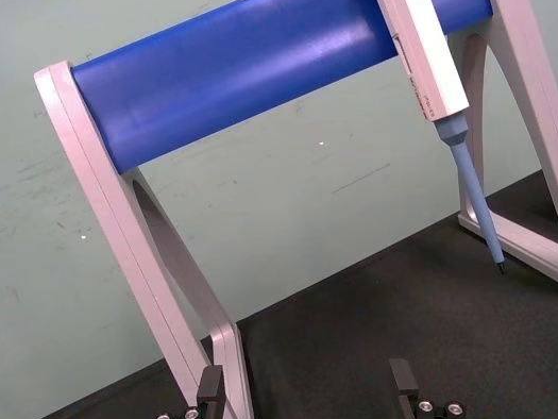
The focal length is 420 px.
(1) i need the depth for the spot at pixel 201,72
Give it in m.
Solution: roughly 0.267 m
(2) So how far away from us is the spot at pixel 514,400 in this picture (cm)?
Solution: roughly 23.2 cm
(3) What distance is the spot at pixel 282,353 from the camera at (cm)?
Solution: roughly 36.1 cm
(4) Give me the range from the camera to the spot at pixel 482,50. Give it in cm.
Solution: roughly 31.4 cm
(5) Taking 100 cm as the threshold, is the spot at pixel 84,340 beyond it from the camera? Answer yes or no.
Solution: no
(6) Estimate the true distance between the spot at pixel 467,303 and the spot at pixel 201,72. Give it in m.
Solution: roughly 0.255 m
